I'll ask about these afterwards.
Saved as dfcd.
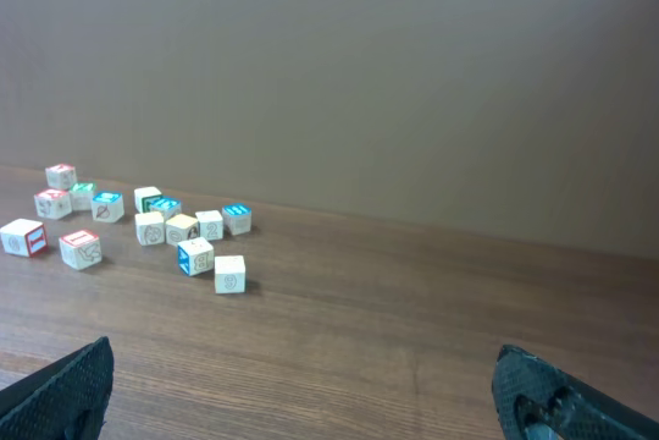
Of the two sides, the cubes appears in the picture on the left.
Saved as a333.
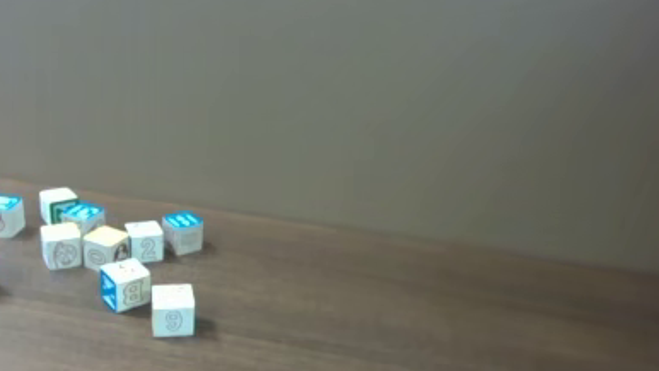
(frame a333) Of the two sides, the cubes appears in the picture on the left.
